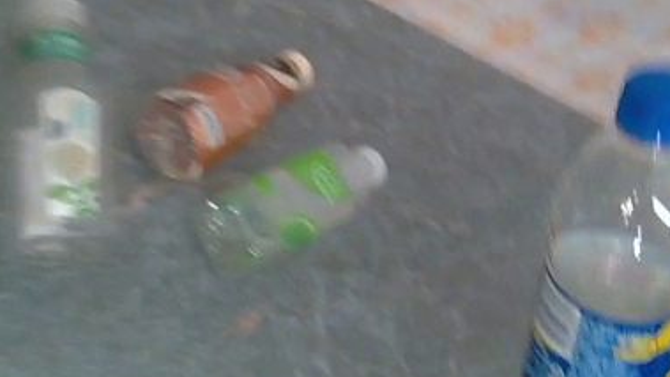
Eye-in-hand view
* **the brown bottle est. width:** 0.056 m
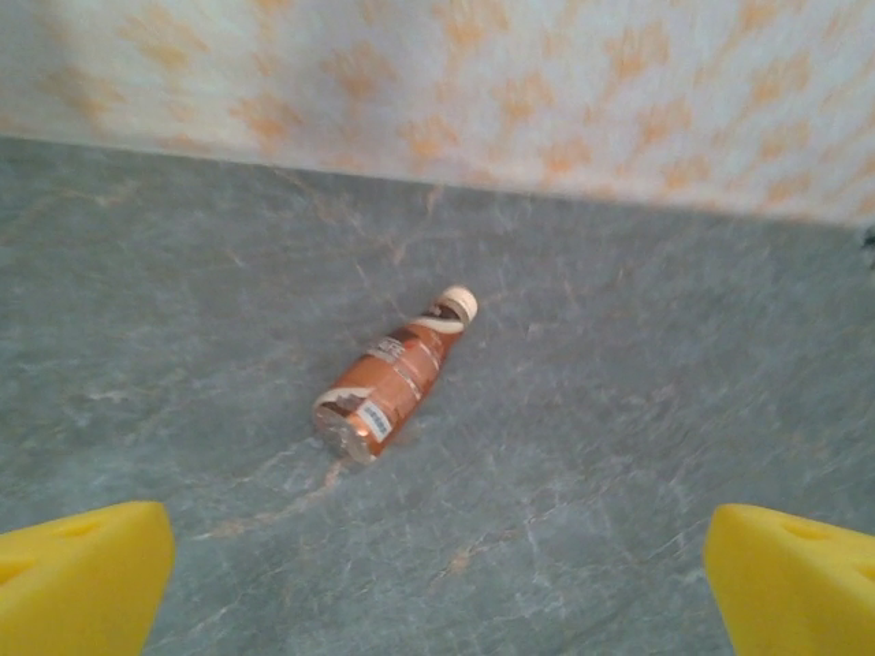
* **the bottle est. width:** 0.050 m
